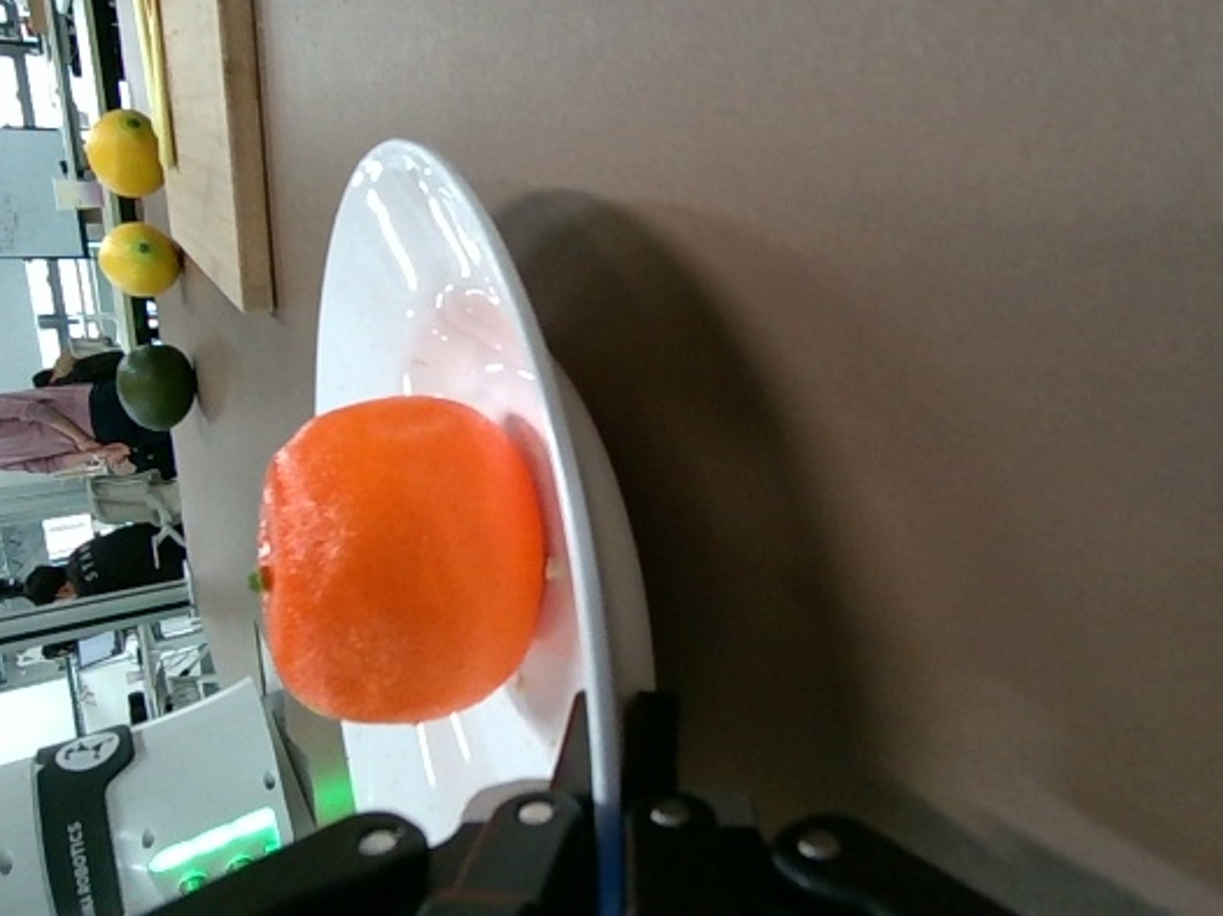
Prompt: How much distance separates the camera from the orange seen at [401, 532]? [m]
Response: About 0.184 m.

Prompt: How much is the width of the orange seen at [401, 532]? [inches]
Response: Close to 2.3 in.

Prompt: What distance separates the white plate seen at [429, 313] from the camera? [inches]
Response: Around 9.3 in.

